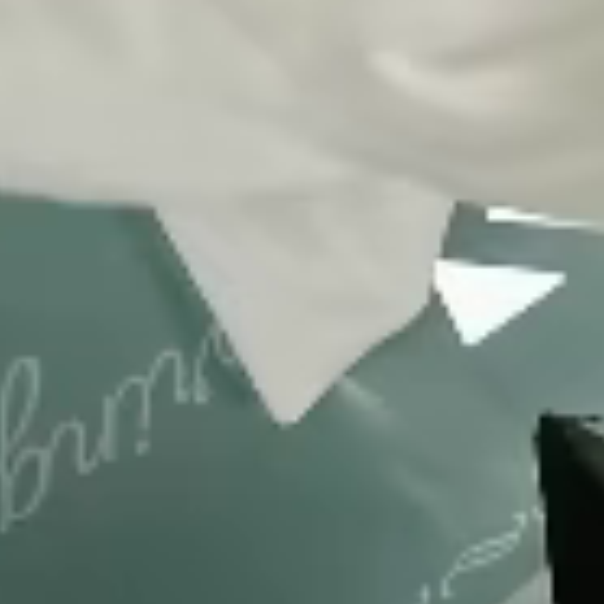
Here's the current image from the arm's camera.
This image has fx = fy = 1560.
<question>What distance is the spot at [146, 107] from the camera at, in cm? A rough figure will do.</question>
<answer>Its depth is about 36 cm.</answer>
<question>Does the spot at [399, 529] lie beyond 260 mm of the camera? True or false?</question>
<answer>True</answer>
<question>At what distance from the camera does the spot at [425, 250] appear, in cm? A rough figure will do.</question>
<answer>Approximately 41 cm.</answer>
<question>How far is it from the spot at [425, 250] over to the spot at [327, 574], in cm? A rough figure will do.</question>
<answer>The distance is about 9 cm.</answer>
